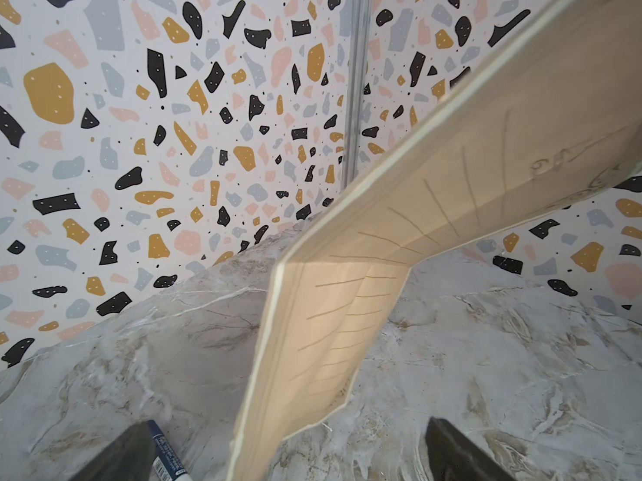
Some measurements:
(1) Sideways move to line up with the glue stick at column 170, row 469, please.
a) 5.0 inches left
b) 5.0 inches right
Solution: a
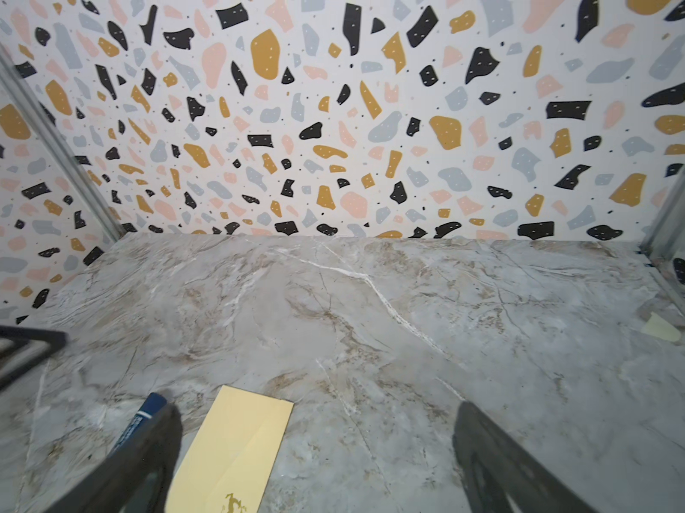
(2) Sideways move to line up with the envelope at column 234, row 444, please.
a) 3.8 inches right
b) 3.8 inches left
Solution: b
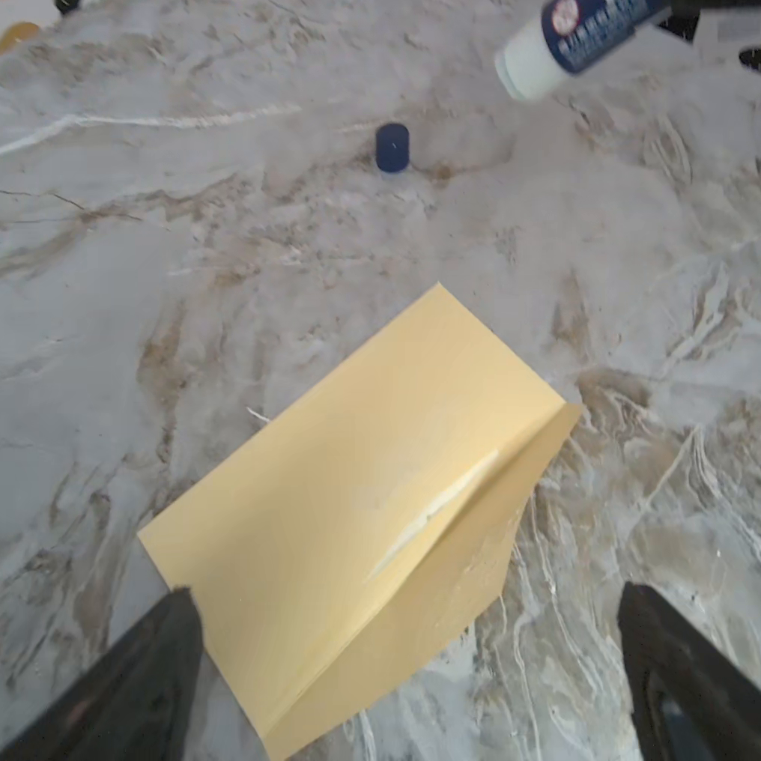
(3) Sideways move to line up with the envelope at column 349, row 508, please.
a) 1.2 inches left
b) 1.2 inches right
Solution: a
